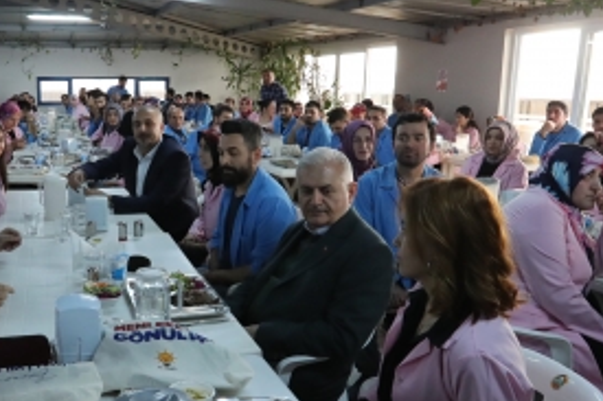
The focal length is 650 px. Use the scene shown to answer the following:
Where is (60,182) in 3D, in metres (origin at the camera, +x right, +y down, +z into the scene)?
(-1.47, -0.11, 3.78)

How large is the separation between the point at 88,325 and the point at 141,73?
60.4ft

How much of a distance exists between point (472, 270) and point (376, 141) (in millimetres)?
6491

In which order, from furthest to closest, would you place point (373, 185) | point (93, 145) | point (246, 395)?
point (93, 145) → point (373, 185) → point (246, 395)

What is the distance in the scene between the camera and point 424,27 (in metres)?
12.4

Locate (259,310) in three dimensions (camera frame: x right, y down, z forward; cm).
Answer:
(-19, 46, 273)

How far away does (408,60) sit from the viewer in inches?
544

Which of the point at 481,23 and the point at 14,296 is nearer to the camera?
the point at 14,296

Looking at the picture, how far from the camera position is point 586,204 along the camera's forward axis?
3.31 metres

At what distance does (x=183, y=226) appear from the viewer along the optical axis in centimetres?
439

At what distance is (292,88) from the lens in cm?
1567

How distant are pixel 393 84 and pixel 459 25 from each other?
2830 millimetres

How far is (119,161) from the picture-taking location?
5547mm

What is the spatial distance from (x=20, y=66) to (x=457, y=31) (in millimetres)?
12059

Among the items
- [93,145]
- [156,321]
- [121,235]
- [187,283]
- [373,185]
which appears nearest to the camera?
[156,321]

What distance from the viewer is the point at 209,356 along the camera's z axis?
5.99 feet

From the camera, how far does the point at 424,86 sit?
528 inches

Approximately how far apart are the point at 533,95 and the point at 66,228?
31.3 ft

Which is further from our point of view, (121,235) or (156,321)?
(121,235)

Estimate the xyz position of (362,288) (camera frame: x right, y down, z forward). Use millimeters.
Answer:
(201, 320, 2476)

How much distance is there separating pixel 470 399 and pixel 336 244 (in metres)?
0.87

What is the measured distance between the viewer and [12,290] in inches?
98.2

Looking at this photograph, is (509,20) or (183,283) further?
(509,20)
